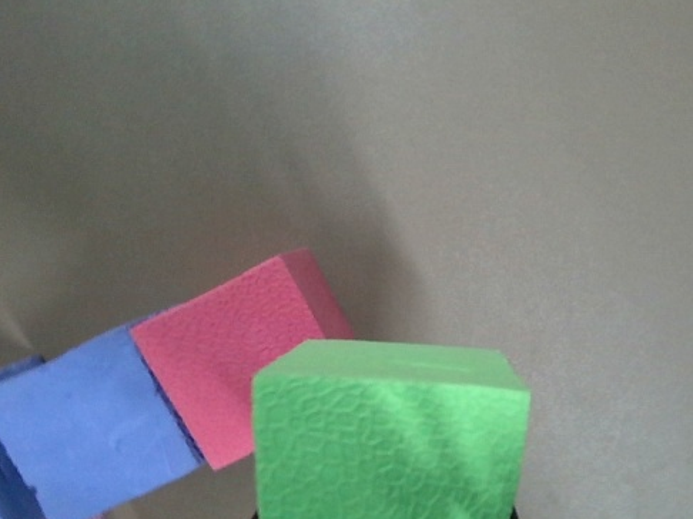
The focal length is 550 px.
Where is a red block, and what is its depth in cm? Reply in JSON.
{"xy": [237, 372], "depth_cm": 19.3}
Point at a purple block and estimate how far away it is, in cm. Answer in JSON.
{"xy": [89, 442], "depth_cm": 19.5}
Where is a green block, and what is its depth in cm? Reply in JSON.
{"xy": [388, 494], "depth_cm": 11.7}
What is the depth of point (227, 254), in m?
0.244
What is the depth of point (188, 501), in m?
0.262
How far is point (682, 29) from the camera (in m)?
0.234
